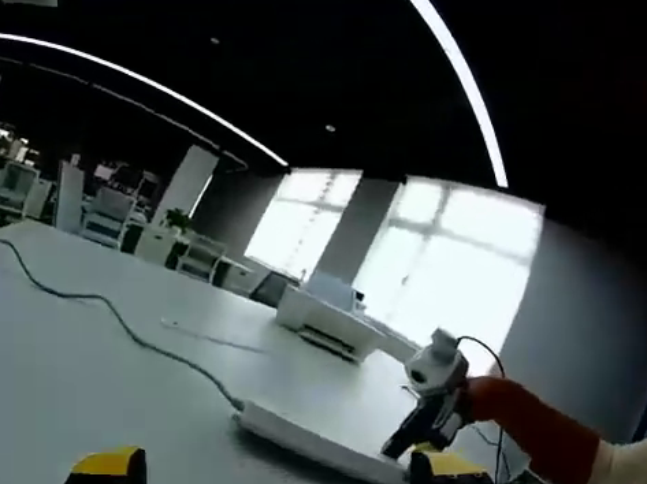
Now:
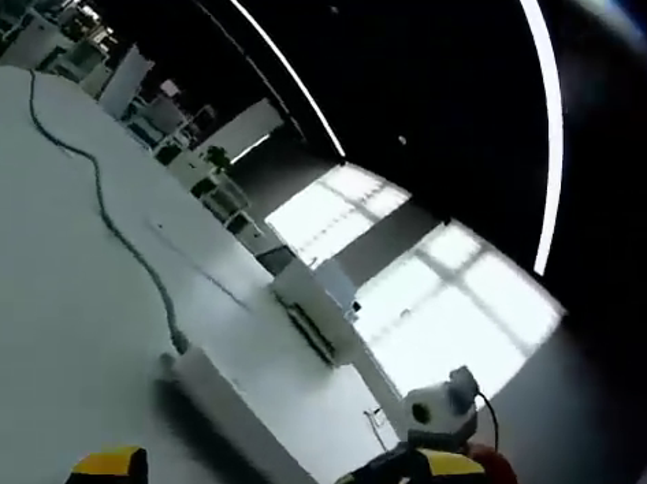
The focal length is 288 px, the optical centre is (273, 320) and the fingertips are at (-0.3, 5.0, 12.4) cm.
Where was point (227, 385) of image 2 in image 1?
[281, 417]
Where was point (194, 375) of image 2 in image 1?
[255, 419]
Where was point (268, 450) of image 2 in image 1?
[321, 446]
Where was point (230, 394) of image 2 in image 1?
[284, 422]
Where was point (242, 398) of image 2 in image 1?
[294, 423]
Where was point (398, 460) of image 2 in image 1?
[421, 415]
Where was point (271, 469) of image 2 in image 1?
[328, 456]
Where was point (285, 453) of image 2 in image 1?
[334, 444]
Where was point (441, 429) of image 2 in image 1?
[436, 384]
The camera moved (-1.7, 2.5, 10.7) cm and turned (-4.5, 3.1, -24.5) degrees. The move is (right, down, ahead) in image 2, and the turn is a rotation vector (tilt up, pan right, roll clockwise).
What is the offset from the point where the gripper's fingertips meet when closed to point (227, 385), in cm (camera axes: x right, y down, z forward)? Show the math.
Same point in image 1: (281, 417)
Lens distortion: small
Without the rotation = (281, 417) rotated by (4.5, -3.1, 24.5) degrees = (230, 385)
Shift in x = 230 − 227 = 3 px, too small to triangulate
Estimated depth ≈ 17.8 cm
Right of the camera = (x − centre x) × depth ÷ focal length = (227 − 273) × 17.8 ÷ 288 = -2.8 cm
Down from the camera = (y − centre y) × depth ÷ focal length = (385 − 320) × 17.8 ÷ 288 = 4.0 cm
Offset = (right, down, depth) − fingertips = (-2.8, 4.0, 17.8) − (-0.3, 5.0, 12.4) = (-2.5, -1.0, 5.4) cm
Between the fingers? no
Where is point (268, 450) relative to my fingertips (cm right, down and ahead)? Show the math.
Same point in image 1: (321, 446)
Lens distortion: too large to triangulate
Estimated depth ≈ 17.9 cm
Right of the camera ≈ -0.3 cm
Down from the camera ≈ 8.7 cm
Offset = (right, down, depth) − fingertips = (-0.3, 8.7, 17.9) − (-0.3, 5.0, 12.4) = (0.0, 3.7, 5.5) cm
Between the fingers? no
